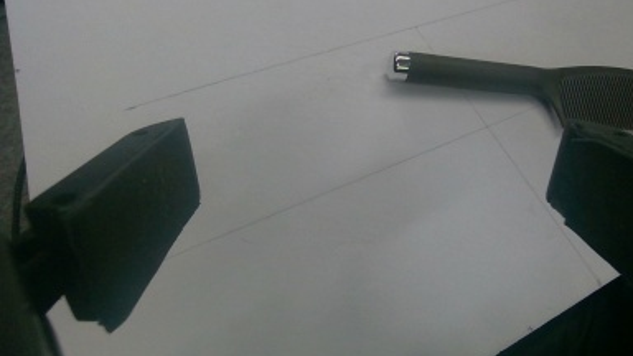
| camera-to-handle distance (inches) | 9 |
